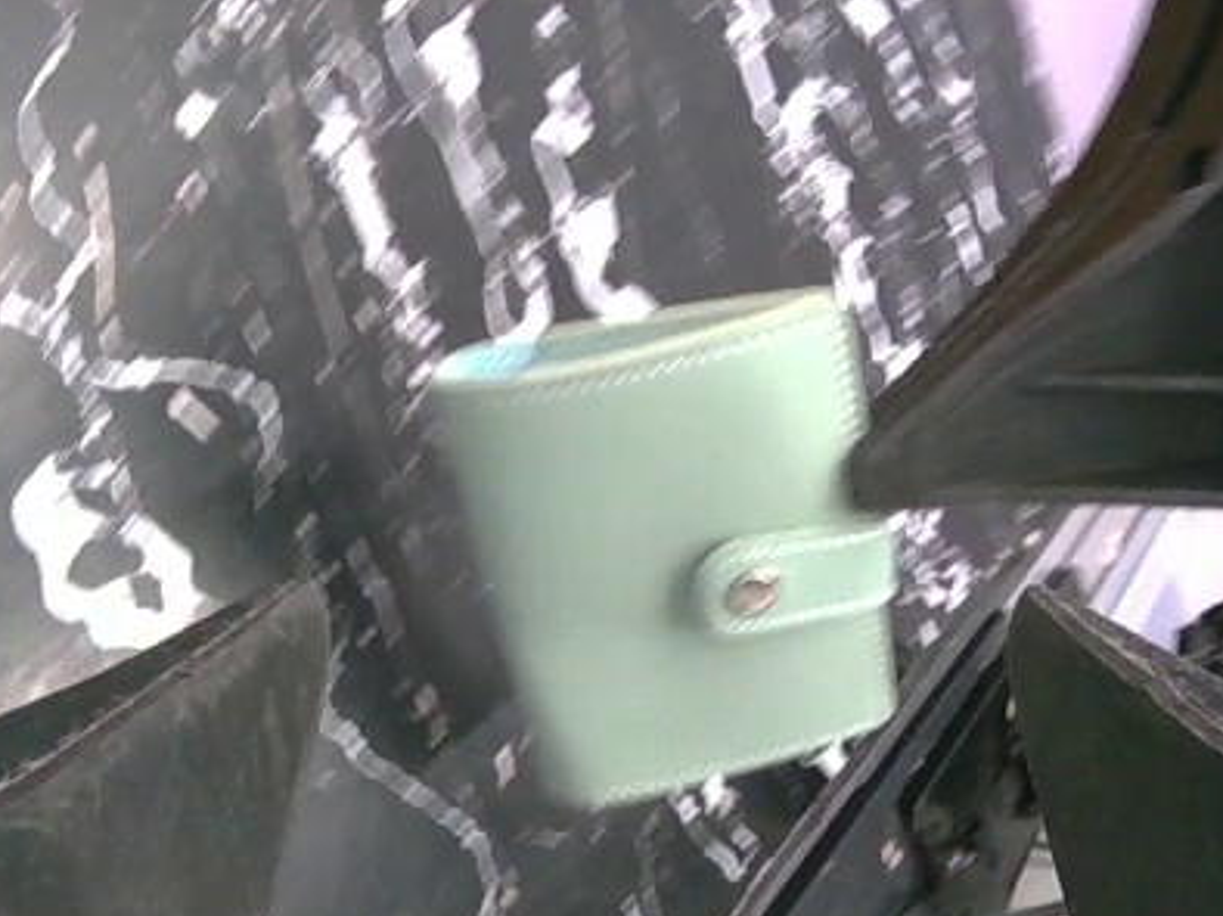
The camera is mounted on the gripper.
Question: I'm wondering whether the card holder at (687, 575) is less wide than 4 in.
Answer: yes

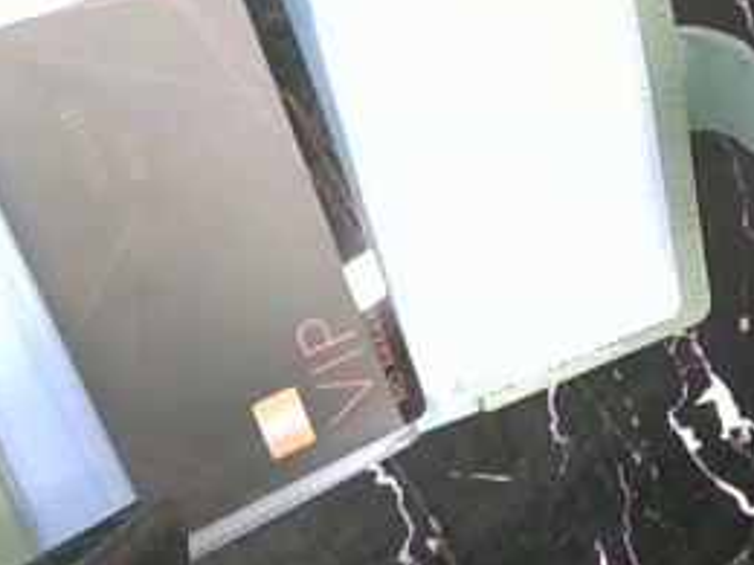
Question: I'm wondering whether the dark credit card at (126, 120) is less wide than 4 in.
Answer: yes

